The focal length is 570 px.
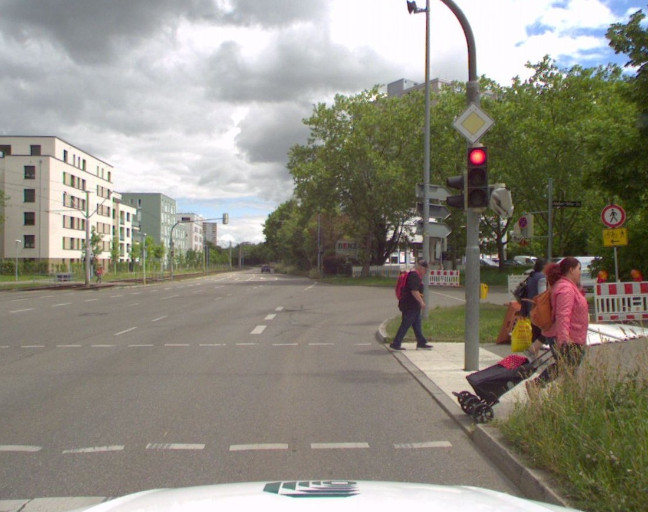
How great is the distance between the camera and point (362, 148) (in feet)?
135

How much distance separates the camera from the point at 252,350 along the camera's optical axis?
1020 cm

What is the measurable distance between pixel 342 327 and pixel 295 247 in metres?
61.2

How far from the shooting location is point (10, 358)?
9.56 meters

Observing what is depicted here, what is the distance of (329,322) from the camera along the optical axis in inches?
580

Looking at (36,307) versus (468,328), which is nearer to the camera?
(468,328)

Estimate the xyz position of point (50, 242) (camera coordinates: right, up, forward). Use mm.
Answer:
(-34659, 1712, 70839)

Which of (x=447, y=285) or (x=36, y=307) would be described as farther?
(x=447, y=285)

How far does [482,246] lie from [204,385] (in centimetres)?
5414

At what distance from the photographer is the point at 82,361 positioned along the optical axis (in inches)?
358

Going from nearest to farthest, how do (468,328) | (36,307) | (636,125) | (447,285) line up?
(468,328)
(636,125)
(36,307)
(447,285)

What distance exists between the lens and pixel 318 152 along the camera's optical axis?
151 feet

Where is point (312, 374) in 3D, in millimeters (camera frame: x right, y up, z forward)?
(-177, -1643, 7978)

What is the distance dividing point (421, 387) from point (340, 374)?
131cm

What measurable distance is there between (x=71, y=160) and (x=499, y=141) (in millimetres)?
61966

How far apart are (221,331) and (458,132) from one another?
287 inches

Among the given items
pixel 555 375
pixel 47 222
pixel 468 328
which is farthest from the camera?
pixel 47 222

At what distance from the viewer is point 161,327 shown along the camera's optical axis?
1401cm

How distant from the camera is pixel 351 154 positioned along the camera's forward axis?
4302 centimetres

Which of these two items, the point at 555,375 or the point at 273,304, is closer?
the point at 555,375

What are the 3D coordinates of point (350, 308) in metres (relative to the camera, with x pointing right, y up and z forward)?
(0.85, -1.75, 19.35)

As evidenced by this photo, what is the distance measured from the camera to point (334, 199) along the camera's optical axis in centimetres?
4675

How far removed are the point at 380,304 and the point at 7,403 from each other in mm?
15536
